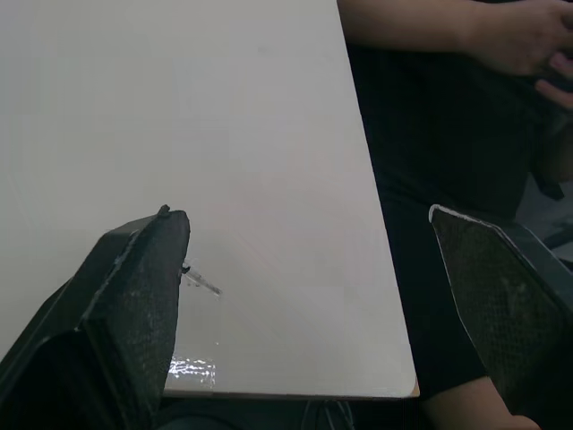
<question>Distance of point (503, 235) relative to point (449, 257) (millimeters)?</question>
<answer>22 mm</answer>
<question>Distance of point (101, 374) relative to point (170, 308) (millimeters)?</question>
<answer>28 mm</answer>
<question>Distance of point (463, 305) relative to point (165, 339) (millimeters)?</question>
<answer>70 mm</answer>
